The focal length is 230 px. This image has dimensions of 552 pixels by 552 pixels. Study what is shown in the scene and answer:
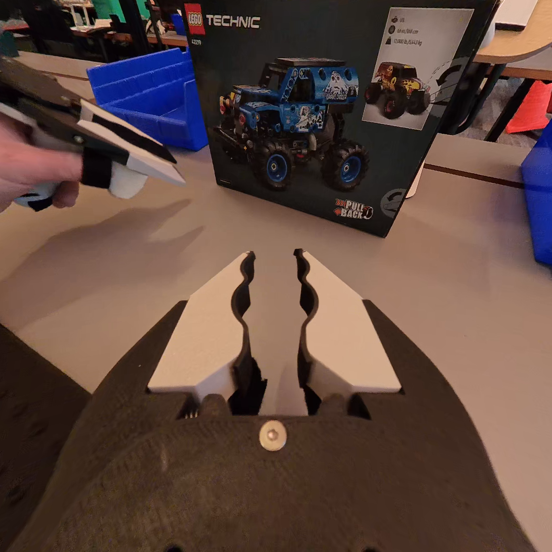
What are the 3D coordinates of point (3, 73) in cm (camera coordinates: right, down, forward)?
(-20.3, -15.1, 17.3)

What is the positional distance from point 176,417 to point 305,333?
0.04 meters

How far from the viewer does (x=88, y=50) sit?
1959 mm

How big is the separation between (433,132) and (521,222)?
0.757ft

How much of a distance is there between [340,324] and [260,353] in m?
0.13

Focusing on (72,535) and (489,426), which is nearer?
(72,535)

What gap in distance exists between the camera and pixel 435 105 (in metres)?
0.18

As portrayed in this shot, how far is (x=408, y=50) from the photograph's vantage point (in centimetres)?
17.1

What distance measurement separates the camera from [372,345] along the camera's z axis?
0.07m

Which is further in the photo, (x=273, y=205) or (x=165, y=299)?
(x=273, y=205)

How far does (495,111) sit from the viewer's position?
2.61 meters

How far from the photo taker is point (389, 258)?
0.27 metres

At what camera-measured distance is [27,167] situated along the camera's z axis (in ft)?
0.63

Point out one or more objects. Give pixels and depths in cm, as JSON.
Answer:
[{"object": "dark lego set box", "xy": [313, 98], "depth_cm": 22.1}, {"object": "blue plastic bin", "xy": [149, 95], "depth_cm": 50.5}, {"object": "grey table", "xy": [448, 298], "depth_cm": 23.4}]

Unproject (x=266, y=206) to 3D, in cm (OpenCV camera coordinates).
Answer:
(-1.4, -9.9, 33.0)

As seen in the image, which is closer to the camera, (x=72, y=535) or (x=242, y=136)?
(x=72, y=535)

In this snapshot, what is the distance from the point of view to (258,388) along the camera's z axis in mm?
181

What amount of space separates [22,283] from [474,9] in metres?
0.44
